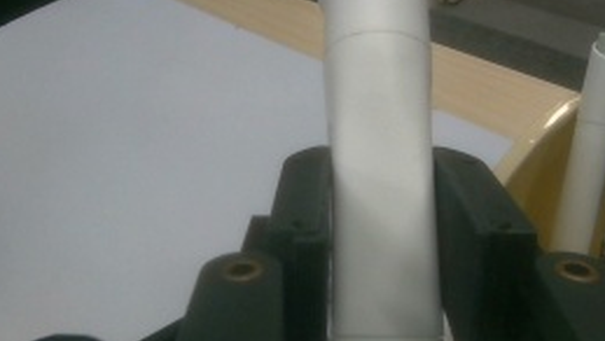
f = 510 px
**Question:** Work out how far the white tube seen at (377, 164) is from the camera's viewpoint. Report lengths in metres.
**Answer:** About 0.095m

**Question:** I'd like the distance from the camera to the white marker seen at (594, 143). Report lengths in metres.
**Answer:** About 0.154m

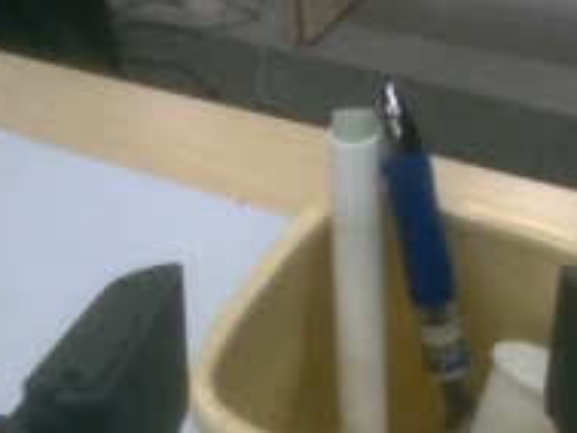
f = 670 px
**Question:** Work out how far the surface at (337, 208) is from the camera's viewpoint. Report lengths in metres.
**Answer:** About 0.162m

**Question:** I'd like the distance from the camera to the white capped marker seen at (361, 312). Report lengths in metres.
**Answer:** About 0.164m

